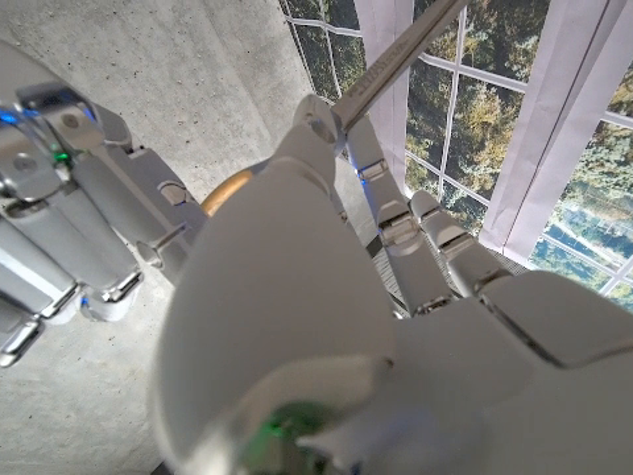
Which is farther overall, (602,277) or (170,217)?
(602,277)

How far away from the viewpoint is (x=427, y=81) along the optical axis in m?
0.527

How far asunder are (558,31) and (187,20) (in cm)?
78.7

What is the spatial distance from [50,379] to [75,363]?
0.064 metres

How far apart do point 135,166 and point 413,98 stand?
0.573 m

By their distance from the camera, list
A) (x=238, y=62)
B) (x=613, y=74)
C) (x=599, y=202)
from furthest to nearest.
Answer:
1. (x=238, y=62)
2. (x=599, y=202)
3. (x=613, y=74)

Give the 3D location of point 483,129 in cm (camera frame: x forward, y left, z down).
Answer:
(47.2, -28.4, -16.7)

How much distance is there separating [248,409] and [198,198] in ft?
3.291

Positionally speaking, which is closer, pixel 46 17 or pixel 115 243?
pixel 115 243

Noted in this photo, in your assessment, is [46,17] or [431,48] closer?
[431,48]

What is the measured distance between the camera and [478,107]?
46.3cm

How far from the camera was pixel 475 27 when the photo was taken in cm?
40.5

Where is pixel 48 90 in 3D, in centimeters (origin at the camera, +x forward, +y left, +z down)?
(11.4, 9.2, -4.7)

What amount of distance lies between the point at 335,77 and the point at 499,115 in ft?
1.612

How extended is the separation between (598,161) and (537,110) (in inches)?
3.95

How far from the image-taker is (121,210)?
12.0 cm

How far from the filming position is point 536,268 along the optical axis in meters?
0.506

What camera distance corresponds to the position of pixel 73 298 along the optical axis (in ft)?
0.427

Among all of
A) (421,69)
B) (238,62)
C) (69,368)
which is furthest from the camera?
(69,368)

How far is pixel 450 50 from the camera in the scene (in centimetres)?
45.9

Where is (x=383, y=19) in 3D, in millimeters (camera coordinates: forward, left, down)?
(564, -131, -386)

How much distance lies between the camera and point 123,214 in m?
0.120

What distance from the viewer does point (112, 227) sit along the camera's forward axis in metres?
0.123
